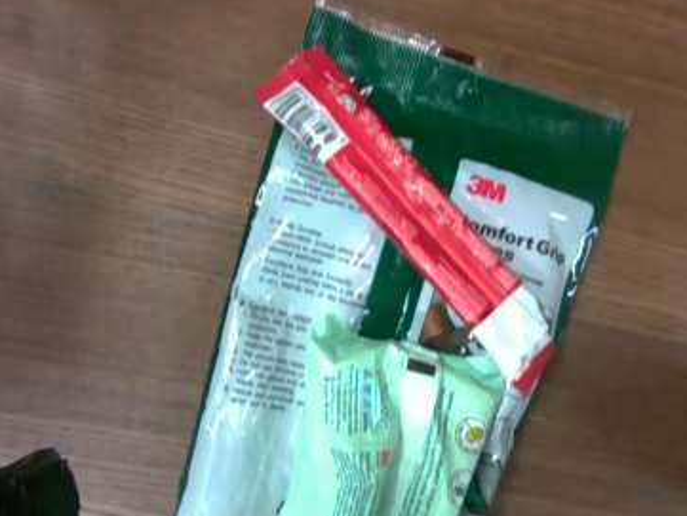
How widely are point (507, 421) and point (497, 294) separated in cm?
5.3

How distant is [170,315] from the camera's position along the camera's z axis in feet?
0.846

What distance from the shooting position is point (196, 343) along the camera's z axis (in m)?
0.257

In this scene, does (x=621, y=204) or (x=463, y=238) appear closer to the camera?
(x=463, y=238)

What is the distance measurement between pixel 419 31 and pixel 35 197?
16.8cm

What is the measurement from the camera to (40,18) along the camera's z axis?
26.3 cm

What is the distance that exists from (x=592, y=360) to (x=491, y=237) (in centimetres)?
7.3

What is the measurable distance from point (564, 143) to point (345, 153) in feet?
0.310

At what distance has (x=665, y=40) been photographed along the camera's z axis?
10.20 inches

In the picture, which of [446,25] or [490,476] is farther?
[446,25]

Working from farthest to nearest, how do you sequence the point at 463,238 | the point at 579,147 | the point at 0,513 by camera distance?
the point at 579,147 → the point at 463,238 → the point at 0,513

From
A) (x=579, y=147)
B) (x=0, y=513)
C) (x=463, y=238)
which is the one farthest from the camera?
(x=579, y=147)

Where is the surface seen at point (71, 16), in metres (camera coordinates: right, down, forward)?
(-0.107, -0.096, 0.262)

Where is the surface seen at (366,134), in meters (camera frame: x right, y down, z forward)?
(0.009, -0.047, 0.236)

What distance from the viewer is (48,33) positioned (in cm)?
26.2

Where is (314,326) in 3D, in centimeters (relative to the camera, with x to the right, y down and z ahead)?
(-1.0, 2.7, 24.3)

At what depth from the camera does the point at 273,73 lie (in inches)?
10.26

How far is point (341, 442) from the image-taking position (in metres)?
0.212

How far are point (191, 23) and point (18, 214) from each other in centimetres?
10.2

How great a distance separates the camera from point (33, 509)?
84 millimetres

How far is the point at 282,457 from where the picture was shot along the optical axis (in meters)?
0.235

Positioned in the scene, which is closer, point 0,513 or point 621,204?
point 0,513
